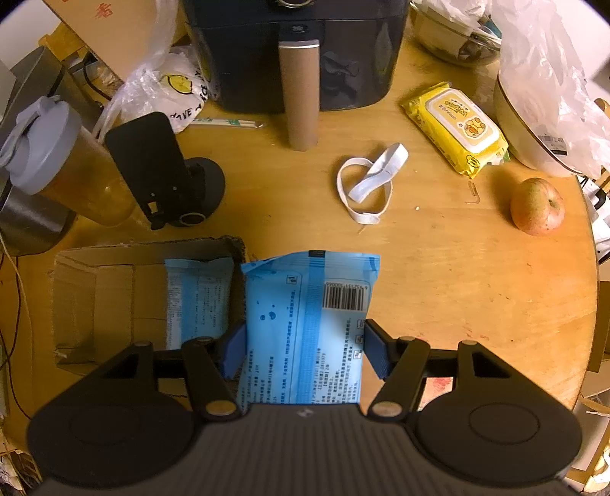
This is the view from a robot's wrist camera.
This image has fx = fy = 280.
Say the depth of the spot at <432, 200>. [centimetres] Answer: Approximately 30.6 cm.
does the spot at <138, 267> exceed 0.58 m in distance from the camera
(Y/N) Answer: N.
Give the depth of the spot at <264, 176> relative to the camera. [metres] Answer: Approximately 0.316 m.
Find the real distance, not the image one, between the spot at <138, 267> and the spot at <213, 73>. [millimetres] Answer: Approximately 243 mm.
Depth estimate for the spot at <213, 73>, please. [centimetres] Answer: Approximately 26.7 cm.
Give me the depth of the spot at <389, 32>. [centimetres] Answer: Approximately 21.5 cm.
